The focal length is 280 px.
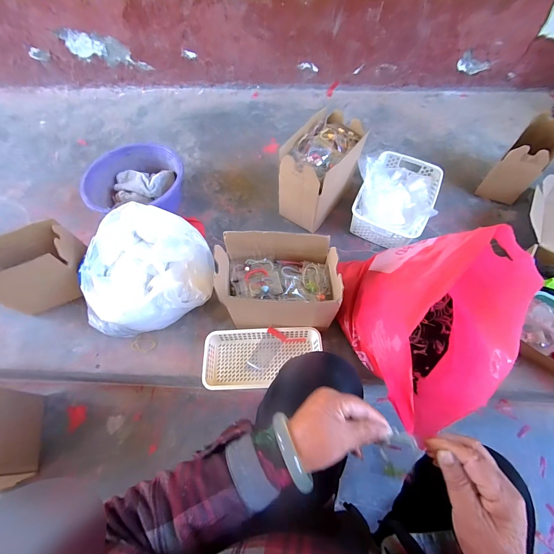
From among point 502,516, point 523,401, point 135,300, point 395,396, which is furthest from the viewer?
point 523,401

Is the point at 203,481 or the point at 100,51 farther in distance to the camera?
the point at 100,51

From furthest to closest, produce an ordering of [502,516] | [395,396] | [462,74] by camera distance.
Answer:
[462,74], [395,396], [502,516]

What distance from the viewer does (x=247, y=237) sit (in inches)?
23.22

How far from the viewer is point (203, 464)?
0.291 meters

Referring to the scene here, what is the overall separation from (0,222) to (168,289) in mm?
721

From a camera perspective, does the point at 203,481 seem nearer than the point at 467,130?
Yes

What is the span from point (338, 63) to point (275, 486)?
1.409m

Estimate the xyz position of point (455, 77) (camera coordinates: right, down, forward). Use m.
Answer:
(0.746, -0.834, 1.172)

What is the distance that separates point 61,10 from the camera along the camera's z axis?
100.9 centimetres

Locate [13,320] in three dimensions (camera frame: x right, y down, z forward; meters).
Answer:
(-0.700, 0.116, 0.744)

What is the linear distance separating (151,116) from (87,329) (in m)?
0.928

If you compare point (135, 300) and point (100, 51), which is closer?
point (135, 300)

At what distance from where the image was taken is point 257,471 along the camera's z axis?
274 millimetres

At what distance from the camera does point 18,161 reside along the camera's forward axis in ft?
3.328

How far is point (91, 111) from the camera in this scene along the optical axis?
117.4cm

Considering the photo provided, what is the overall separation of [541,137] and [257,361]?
43.10 inches

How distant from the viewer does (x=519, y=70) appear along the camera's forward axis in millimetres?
1161

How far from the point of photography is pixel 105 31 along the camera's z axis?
106.2 centimetres

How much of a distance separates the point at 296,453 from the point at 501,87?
1.679m

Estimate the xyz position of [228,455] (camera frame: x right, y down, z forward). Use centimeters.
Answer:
(-5.0, 18.3, 28.7)

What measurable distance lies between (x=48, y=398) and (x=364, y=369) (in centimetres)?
89.8

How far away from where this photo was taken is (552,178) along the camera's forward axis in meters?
0.872
